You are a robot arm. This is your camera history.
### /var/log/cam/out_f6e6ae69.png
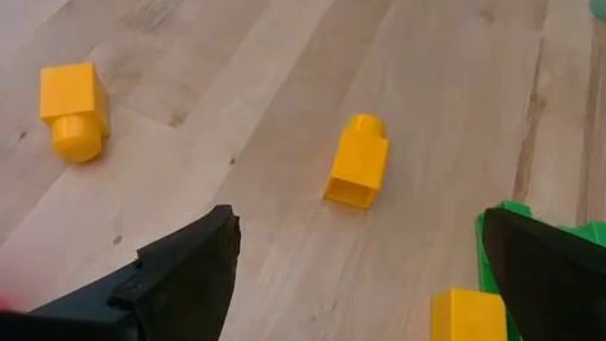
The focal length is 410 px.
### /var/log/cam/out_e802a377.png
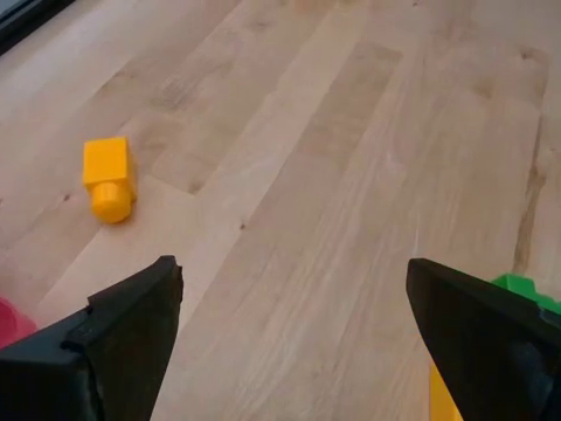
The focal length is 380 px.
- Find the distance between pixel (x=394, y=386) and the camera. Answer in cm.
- roughly 24.2 cm
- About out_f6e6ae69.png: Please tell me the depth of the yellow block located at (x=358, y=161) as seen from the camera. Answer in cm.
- roughly 25.9 cm
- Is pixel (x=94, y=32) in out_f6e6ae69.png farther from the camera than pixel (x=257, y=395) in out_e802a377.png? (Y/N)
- Y
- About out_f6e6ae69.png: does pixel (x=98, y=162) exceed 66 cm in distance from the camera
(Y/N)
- N
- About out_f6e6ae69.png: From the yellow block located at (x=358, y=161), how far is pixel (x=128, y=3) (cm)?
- roughly 24.0 cm
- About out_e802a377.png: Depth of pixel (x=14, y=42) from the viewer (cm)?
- roughly 36.3 cm
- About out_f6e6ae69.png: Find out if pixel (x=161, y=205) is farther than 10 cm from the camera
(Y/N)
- Y
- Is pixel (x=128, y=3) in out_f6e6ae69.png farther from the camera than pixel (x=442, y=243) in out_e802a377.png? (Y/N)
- Y
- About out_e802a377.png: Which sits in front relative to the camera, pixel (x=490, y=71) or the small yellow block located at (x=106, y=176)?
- the small yellow block located at (x=106, y=176)
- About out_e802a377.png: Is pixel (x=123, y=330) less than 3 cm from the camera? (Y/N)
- N
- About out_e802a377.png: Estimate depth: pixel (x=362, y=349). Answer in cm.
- roughly 25.1 cm
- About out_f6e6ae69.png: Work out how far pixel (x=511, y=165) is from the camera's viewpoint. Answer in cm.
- roughly 30.8 cm
